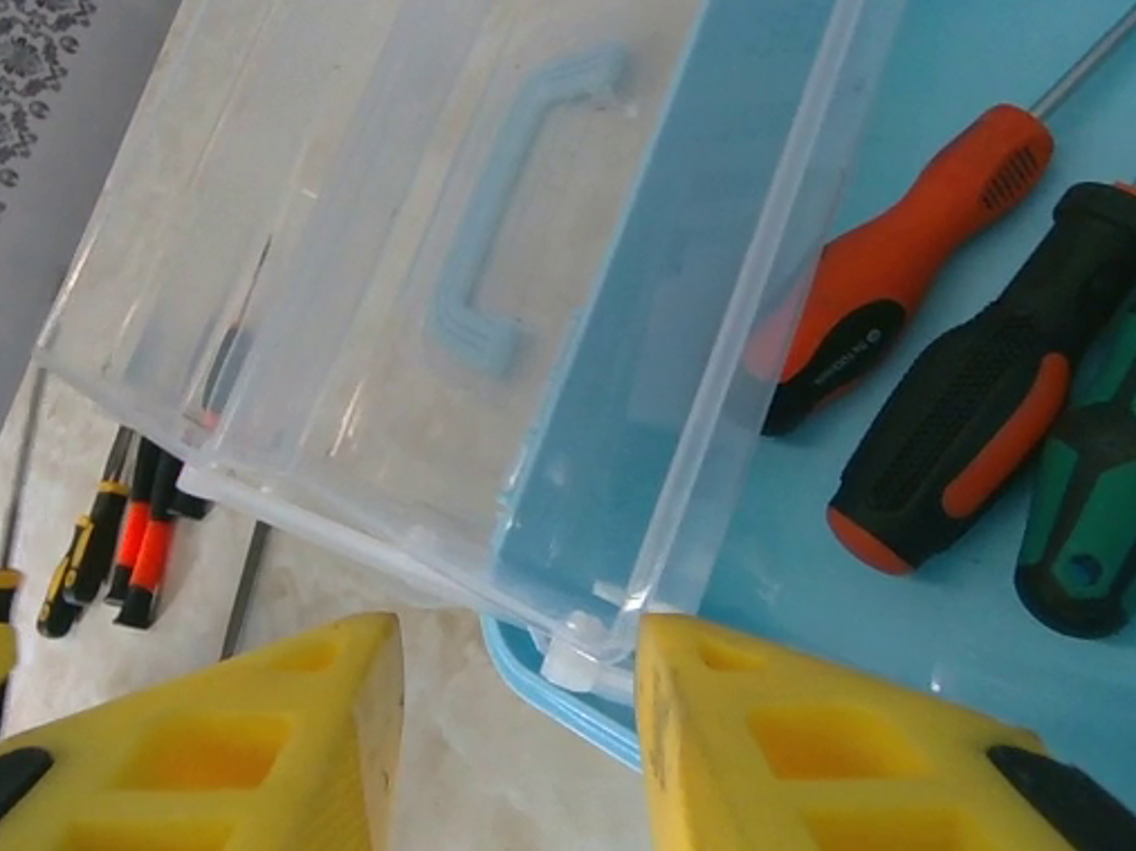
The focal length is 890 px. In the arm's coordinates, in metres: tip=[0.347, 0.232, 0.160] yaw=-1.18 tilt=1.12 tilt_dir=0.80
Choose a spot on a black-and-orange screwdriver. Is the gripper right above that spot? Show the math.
Black-and-orange screwdriver: pixel (876, 270)
Spot straight below the gripper: (943, 738)
Offset right in the picture ≈ 0.016 m, ignoring height (the point only appears left of the landing spot because of the viewpoint)
Offset up in the picture ≈ 0.100 m
Picture right, in the arm's axes = (cos(yaw), sin(yaw)) = (cos(-1.18), sin(-1.18)) = (0.381, -0.925)
Picture up, in the arm's axes = (-sin(yaw), cos(yaw)) = (0.925, 0.381)
Move = offset right · picture right + offset up · picture up = 0.016 · (0.381, -0.925) + 0.100 · (0.925, 0.381) = (0.099, 0.023) m
Goal = tip + move = (0.347, 0.232) + (0.099, 0.023) = (0.446, 0.255) m
Length of the move = √(0.099² + 0.023²) = 0.102 m
Lined up (within 0.02 m)? 0.102 ≥ 0.02, so no
